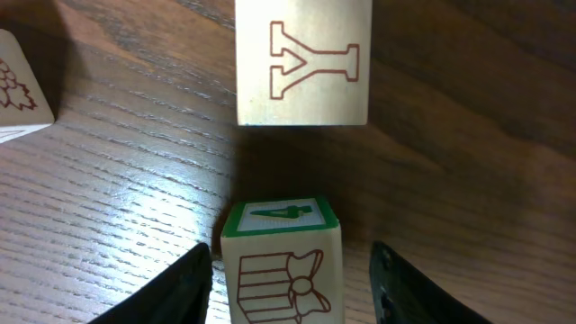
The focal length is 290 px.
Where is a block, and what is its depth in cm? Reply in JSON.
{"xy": [302, 37], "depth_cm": 6.2}
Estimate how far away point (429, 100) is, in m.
0.096
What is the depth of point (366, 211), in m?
0.102
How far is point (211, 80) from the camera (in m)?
0.092
